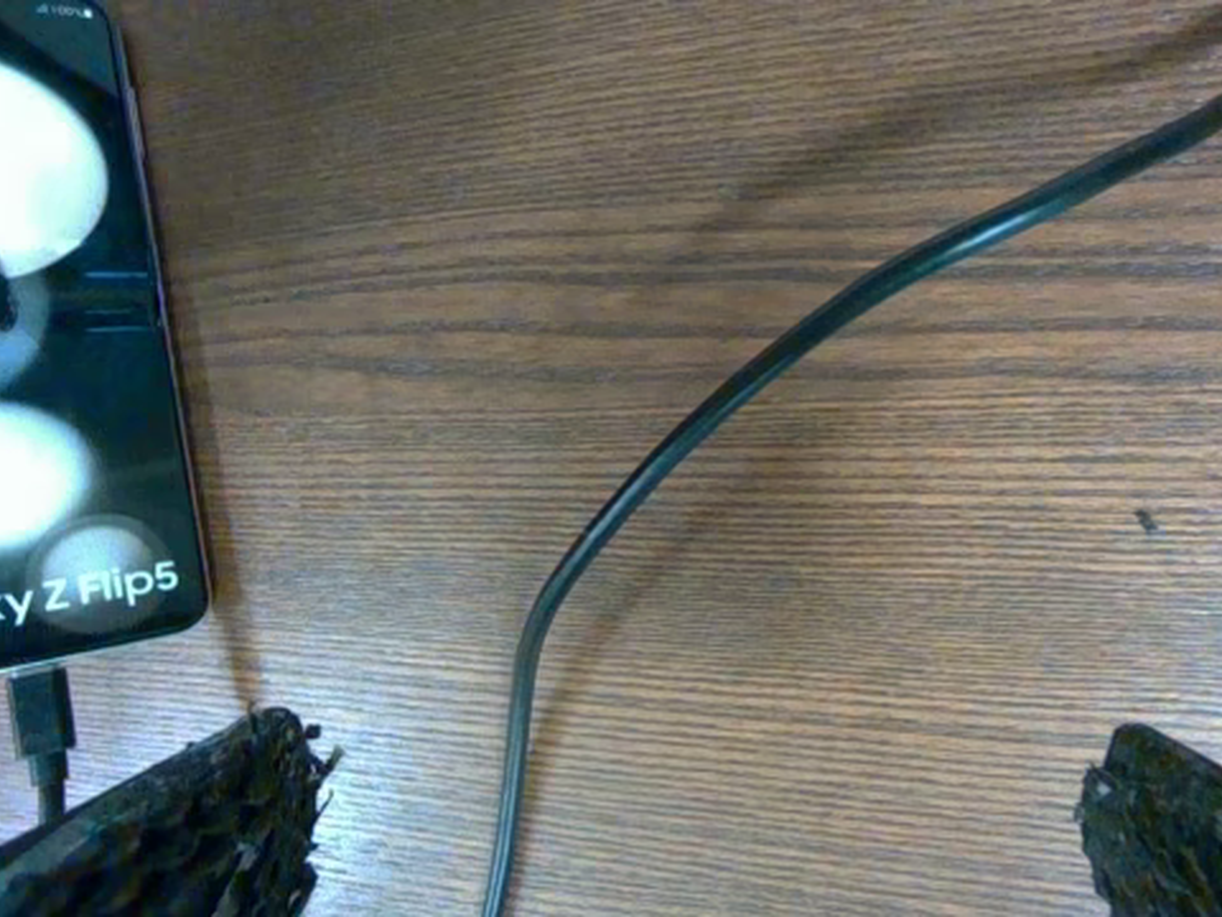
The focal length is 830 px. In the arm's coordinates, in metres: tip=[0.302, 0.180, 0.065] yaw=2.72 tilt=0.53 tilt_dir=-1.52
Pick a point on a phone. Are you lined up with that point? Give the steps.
Phone: at (52, 531)
Where the gripper would land: (809, 640)
Error right in the picture ≈ -0.176 m
Error up in the picture ≈ 0.020 m
Picture right, in the arm's axes = (cos(yaw), sin(yaw)) = (cos(2.72), sin(2.72)) = (-0.912, 0.409)
Picture up, in the arm's axes = (-sin(yaw), cos(yaw)) = (-0.409, -0.912)
Move = error right × picture right + error up × picture up = -0.176 × (-0.912, 0.409) + 0.020 × (-0.409, -0.912) = (0.152, -0.090) m
New position = tip + move = (0.302, 0.180) + (0.152, -0.090) = (0.454, 0.090) m
Distance to move = √(0.152² + (-0.090)²) = 0.177 m
Lined up (within 0.02 m)? 0.177 ≥ 0.02, so no
